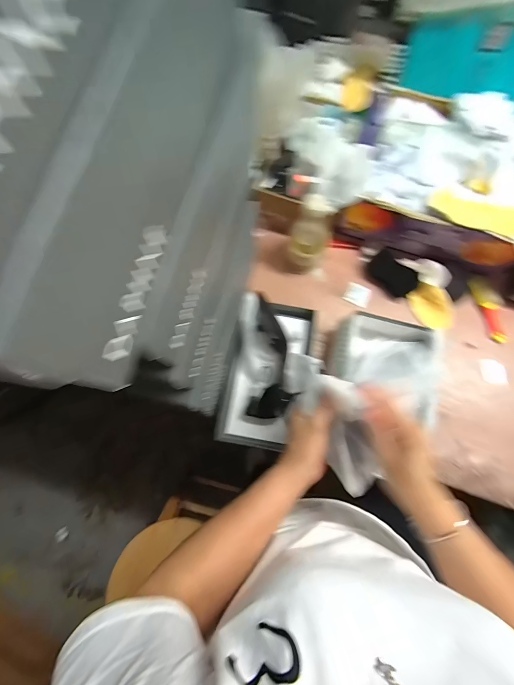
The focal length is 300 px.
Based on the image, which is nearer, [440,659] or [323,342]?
[440,659]

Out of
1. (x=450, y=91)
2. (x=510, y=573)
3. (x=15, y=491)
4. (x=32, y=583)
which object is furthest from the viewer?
(x=15, y=491)

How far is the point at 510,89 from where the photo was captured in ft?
1.954

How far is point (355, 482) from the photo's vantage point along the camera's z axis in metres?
0.369

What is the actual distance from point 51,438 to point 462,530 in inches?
59.89

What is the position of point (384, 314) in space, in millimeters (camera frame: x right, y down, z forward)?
(299, -67, 703)

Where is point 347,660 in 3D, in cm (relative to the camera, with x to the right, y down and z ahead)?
(5.9, 20.4, 20.0)

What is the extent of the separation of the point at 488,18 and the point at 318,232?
1.606 ft

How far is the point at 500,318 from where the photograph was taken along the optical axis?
683 mm

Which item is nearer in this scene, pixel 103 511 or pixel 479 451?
pixel 479 451

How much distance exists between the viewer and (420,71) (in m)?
0.687

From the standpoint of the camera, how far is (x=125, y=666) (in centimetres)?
20.9

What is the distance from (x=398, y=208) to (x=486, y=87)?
335 mm

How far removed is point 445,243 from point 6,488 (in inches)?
67.76

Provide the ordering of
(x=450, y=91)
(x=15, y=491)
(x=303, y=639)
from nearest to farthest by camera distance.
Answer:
(x=303, y=639) → (x=450, y=91) → (x=15, y=491)

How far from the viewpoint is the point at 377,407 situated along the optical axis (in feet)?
1.192

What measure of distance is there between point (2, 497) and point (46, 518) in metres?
0.209

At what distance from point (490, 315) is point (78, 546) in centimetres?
152.7

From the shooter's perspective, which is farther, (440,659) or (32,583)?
(32,583)

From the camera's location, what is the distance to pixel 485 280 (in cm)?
69.1

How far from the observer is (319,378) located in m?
0.406

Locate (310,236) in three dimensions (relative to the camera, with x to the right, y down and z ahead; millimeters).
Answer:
(118, -233, 652)

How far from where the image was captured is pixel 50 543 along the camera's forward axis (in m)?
1.129
